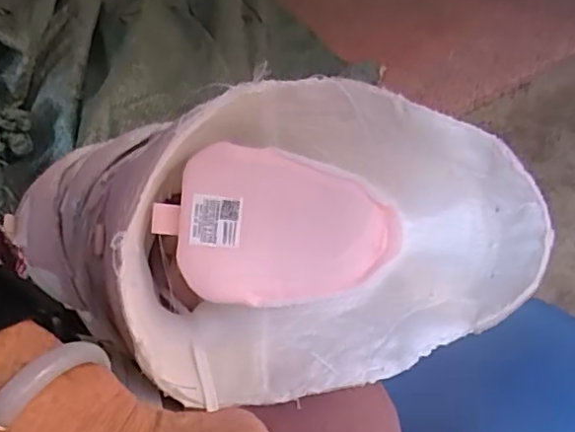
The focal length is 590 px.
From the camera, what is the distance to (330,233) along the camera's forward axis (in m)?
0.305

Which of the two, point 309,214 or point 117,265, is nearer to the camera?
point 117,265

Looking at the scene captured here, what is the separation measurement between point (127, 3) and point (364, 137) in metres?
0.551

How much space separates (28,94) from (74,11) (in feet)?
0.414

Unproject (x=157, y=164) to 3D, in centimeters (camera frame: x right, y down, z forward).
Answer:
(-5.6, -2.2, 25.5)

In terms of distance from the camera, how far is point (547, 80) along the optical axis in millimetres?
982

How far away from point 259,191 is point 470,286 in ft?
0.374

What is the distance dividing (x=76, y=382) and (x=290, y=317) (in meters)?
0.134

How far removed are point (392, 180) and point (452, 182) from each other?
0.102 feet

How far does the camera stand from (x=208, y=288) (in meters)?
0.297

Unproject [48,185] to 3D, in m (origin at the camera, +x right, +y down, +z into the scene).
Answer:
(-0.179, -0.022, 0.447)

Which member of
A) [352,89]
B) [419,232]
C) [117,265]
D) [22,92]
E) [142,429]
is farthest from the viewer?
[22,92]

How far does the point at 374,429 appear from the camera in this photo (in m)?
0.286

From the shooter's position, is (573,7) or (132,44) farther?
(573,7)

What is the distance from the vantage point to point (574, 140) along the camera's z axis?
2.906 ft

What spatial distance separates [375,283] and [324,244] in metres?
0.032

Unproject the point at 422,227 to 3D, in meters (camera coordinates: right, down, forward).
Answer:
(0.071, 0.006, 0.310)

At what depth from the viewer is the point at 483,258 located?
296mm

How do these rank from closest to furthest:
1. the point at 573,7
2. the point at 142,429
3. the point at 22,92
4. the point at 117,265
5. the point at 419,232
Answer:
the point at 142,429
the point at 117,265
the point at 419,232
the point at 22,92
the point at 573,7

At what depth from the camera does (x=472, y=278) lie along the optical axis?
11.48 inches

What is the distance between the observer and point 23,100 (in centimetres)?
66.9

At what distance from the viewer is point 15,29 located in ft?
2.149

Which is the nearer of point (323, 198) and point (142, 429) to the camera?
point (142, 429)
